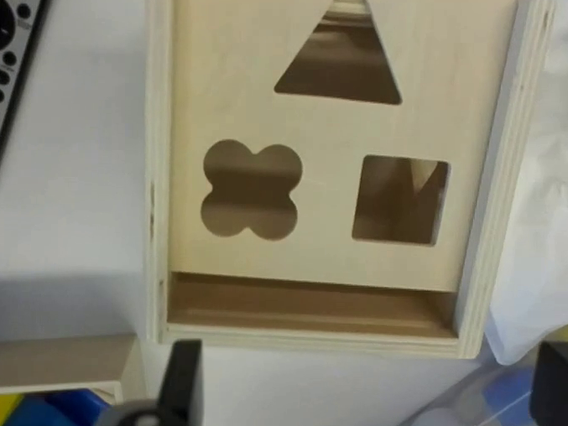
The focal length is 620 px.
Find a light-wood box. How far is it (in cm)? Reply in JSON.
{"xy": [341, 105], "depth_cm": 23.3}
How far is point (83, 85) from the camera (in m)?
0.338
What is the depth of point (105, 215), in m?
0.367
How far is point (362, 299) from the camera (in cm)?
26.6
